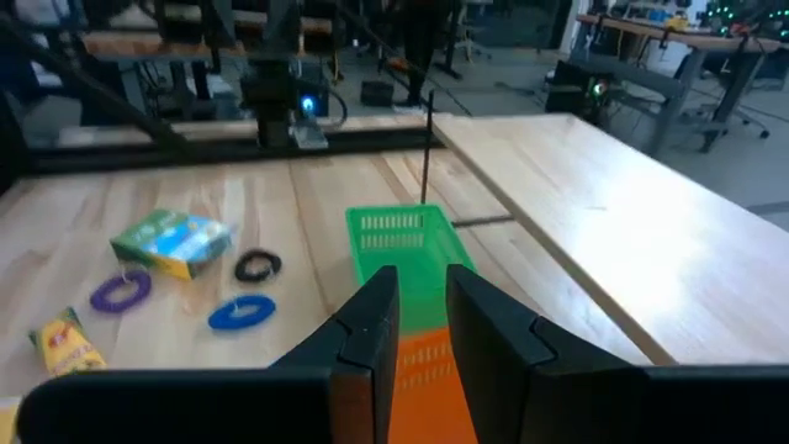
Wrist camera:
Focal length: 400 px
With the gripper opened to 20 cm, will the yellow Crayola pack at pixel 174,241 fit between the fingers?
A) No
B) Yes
B
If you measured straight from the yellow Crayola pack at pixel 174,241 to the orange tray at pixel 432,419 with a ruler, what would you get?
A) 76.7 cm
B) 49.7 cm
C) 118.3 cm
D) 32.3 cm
D
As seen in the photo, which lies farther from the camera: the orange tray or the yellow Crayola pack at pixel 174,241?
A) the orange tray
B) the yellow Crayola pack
B
